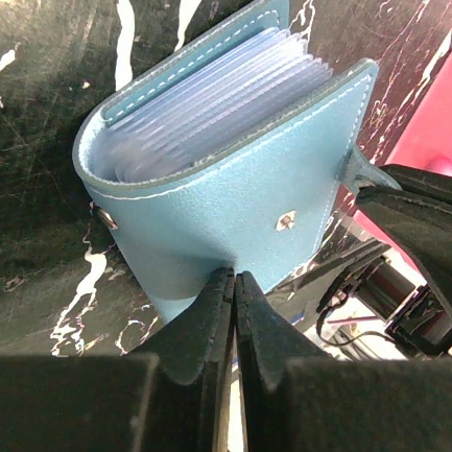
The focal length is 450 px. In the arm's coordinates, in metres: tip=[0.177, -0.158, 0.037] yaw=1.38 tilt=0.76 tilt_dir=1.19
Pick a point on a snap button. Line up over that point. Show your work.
Snap button: pixel (286, 219)
Where the gripper would land: (177, 221)
Offset right in the picture ≈ 0.022 m
Offset up in the picture ≈ 0.014 m
Picture right, in the arm's axes = (cos(yaw), sin(yaw)) = (cos(1.38), sin(1.38)) = (0.190, 0.982)
Picture up, in the arm's axes = (-sin(yaw), cos(yaw)) = (-0.982, 0.190)
Move = offset right · picture right + offset up · picture up = 0.022 · (0.190, 0.982) + 0.014 · (-0.982, 0.190) = (-0.010, 0.024) m
Target = tip + move = (0.177, -0.158) + (-0.010, 0.024) = (0.167, -0.134) m
Length of the move = √((-0.010)² + 0.024²) = 0.026 m
Lined up before moving (within 0.02 m)? 0.026 ≥ 0.02, so no
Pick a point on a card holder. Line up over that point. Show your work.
Card holder: pixel (222, 212)
Where the gripper would land: (177, 221)
Offset right in the picture ≈ -0.003 m
Offset up in the picture ≈ 0.043 m
Picture right, in the arm's axes = (cos(yaw), sin(yaw)) = (cos(1.38), sin(1.38)) = (0.190, 0.982)
Picture up, in the arm's axes = (-sin(yaw), cos(yaw)) = (-0.982, 0.190)
Move = offset right · picture right + offset up · picture up = -0.003 · (0.190, 0.982) + 0.043 · (-0.982, 0.190) = (-0.043, 0.005) m
Target = tip + move = (0.177, -0.158) + (-0.043, 0.005) = (0.134, -0.153) m
Length of the move = √((-0.043)² + 0.005²) = 0.043 m
Lined up before moving (within 0.02 m)? 0.043 ≥ 0.02, so no
